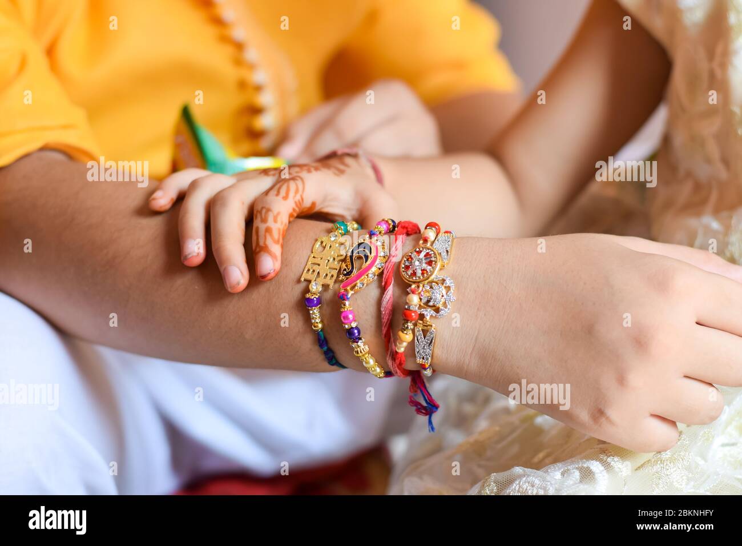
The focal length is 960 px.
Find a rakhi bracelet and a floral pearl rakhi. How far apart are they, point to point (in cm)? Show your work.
Rakhi bracelet: at (357, 281), depth ~ 33.6 cm
Floral pearl rakhi: at (426, 292), depth ~ 33.0 cm
Gap across the image ~ 2.4 cm
Depth gap = 33.6 - 33.0 = 0.6 cm
Distance = sqrt(gap across the image**2 + depth gap**2) = sqrt(2.4**2 + 0.6**2) = 2.5 cm
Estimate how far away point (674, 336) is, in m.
0.315
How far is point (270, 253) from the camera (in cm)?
33.8
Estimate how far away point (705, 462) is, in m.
0.326
